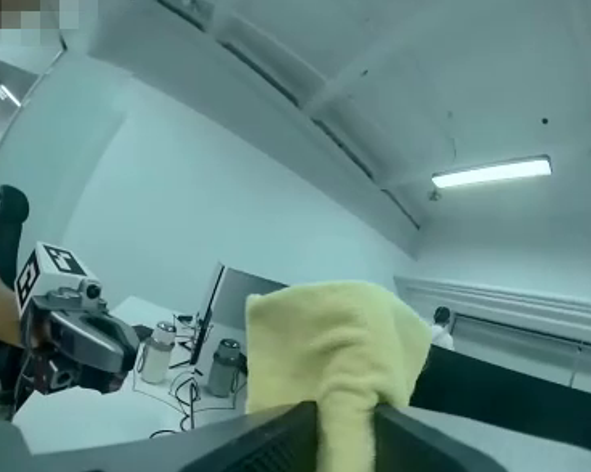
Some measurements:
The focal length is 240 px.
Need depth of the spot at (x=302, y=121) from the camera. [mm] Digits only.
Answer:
3242
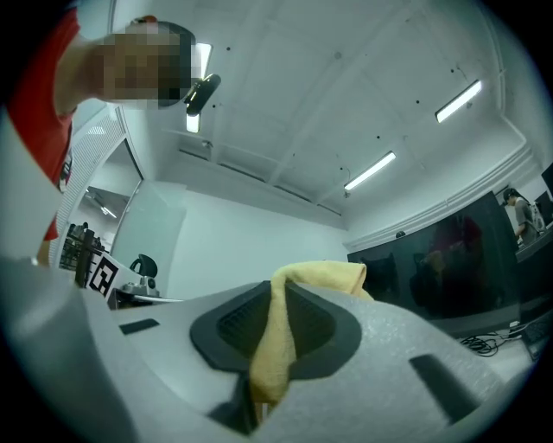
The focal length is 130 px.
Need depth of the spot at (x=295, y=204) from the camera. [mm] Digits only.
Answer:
3626
